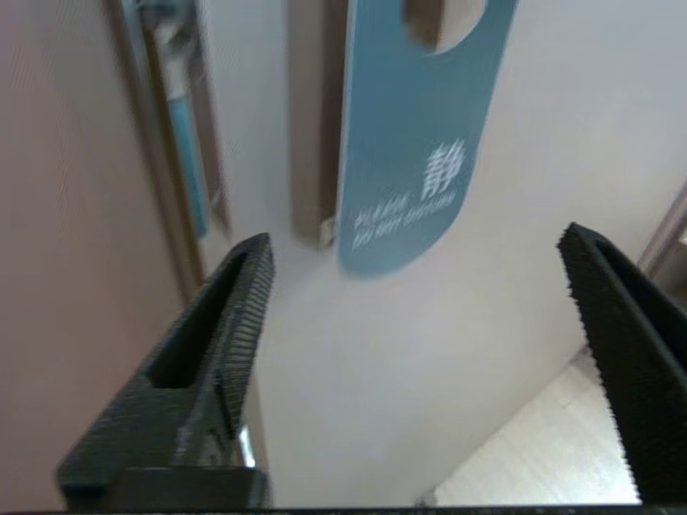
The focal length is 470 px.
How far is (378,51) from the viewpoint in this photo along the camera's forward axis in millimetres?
180

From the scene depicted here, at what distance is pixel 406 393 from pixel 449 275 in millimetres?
179

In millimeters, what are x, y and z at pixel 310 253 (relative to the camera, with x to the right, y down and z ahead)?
(-21, -3, 313)

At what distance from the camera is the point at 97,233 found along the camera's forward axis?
0.336m

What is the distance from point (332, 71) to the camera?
22.3cm

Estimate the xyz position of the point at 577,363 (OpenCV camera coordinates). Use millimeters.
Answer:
(608, 276, 1167)

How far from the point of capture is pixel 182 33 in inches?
8.34

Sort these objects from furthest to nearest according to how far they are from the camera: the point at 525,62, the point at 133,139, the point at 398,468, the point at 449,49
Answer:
the point at 398,468, the point at 525,62, the point at 133,139, the point at 449,49

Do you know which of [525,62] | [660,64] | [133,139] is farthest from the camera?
[660,64]

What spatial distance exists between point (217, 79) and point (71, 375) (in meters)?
0.298

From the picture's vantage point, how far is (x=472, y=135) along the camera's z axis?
0.244 m

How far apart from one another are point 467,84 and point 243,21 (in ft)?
0.344

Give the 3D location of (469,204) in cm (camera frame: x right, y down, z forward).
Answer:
(10.9, -4.6, 39.7)

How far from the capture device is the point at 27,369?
14.47 inches

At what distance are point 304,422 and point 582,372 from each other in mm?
971

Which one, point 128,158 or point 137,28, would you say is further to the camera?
point 128,158

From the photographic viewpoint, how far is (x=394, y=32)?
0.586ft

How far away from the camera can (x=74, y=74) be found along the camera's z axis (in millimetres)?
250

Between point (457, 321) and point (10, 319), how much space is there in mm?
408

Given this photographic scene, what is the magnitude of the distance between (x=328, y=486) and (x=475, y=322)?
26.9 centimetres

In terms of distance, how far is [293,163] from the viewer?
0.858 feet

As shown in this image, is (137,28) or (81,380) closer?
(137,28)
